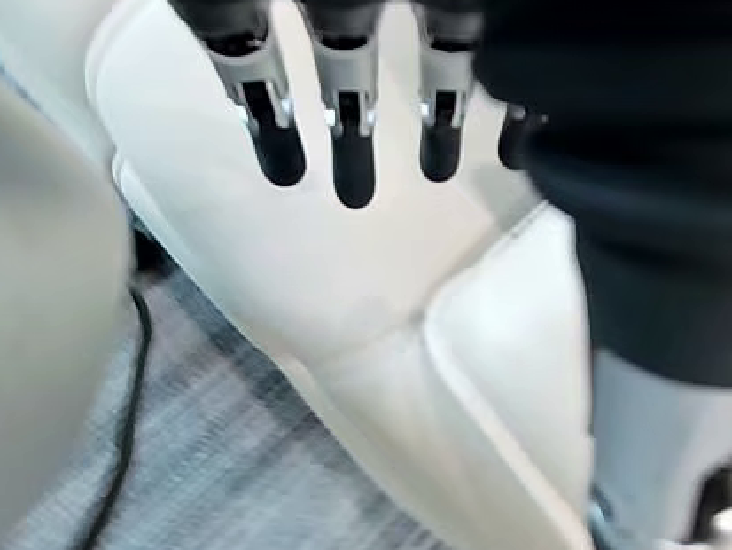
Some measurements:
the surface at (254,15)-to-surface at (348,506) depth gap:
18.4 inches.
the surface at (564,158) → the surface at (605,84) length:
0.4 inches.
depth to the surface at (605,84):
2.1 inches.
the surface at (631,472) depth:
2.7 inches.
